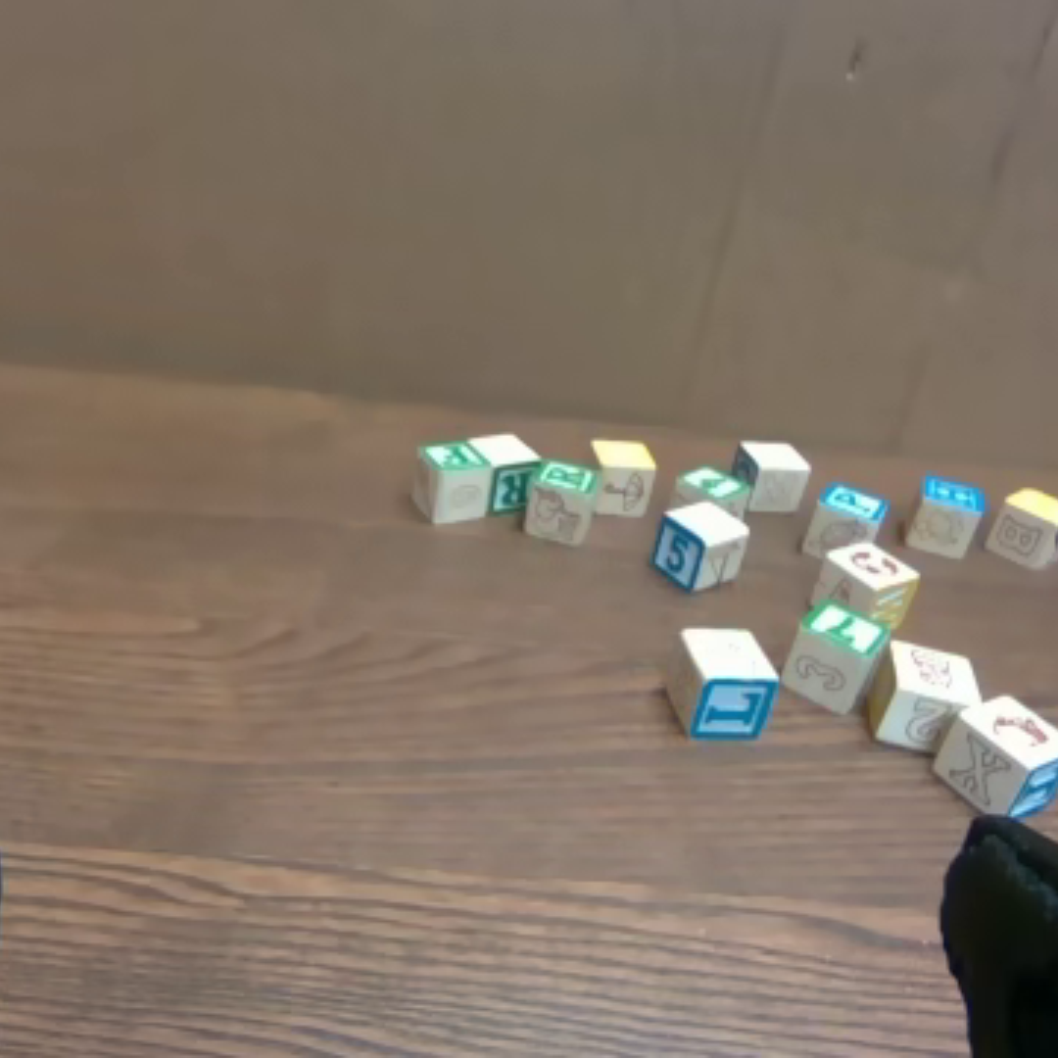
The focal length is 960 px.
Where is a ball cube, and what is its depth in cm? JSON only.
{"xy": [1009, 753], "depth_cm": 33.4}
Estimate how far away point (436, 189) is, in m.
0.571
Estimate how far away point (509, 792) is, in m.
0.333
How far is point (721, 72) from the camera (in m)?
0.528
